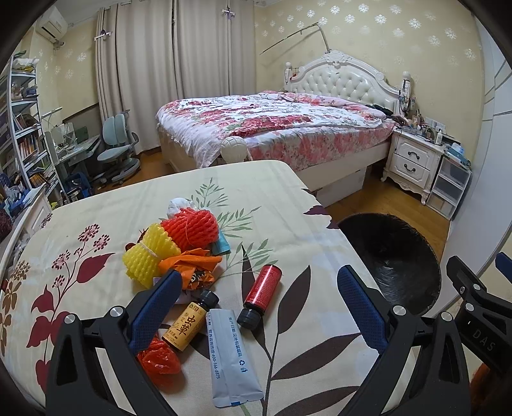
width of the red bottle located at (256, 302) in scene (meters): 0.022
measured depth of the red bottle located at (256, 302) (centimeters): 17.2
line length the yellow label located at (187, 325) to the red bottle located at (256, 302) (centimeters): 6.9
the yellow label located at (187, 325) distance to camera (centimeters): 15.1
